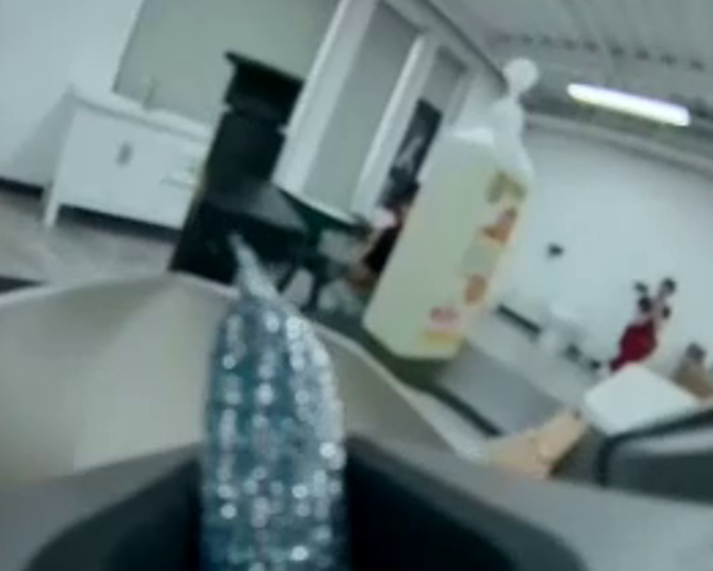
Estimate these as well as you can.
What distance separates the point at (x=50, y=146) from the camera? about 204 centimetres
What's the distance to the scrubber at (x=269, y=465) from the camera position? about 8 centimetres
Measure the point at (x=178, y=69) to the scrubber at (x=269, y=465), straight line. about 303 centimetres
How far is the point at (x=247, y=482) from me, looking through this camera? about 8 centimetres
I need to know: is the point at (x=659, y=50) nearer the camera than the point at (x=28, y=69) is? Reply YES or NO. NO
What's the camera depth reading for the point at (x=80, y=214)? about 222 centimetres
